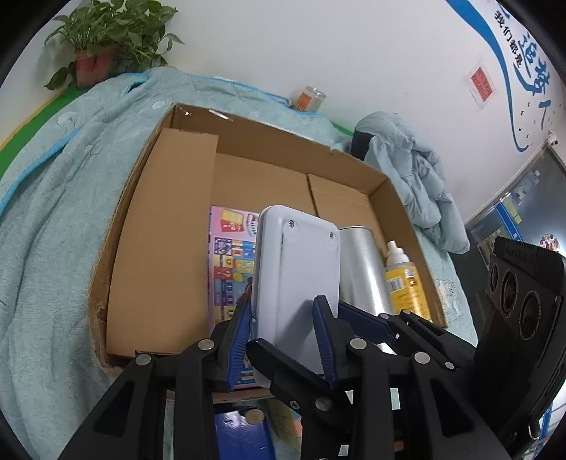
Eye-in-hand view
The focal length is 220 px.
which is nearer, the spot at (x=408, y=222) or the spot at (x=190, y=96)
The spot at (x=408, y=222)

Quick one: depth of the spot at (x=184, y=207) in cm? No need to be exact.
17 cm

How much distance separates the camera from the spot at (x=374, y=286) in cm? No need to be exact.
21 cm

How much farther than the spot at (x=218, y=383) is the spot at (x=447, y=226) from the camera in cm? No need to be exact.
43 cm

